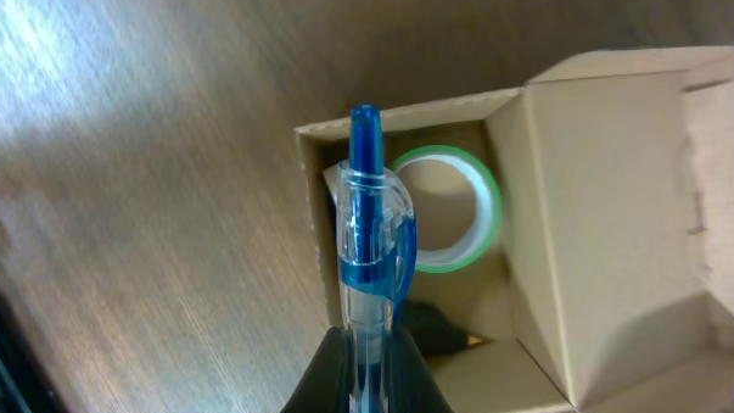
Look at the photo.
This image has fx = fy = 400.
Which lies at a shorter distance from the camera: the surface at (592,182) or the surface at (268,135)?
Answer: surface at (592,182)
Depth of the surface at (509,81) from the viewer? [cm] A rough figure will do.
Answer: 32
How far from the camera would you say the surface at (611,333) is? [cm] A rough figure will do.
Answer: 23
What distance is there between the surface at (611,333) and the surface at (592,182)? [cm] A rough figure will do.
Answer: 9
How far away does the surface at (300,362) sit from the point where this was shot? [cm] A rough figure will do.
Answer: 34
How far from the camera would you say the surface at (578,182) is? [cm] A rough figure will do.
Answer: 23
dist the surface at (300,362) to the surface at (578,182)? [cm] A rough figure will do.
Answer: 26
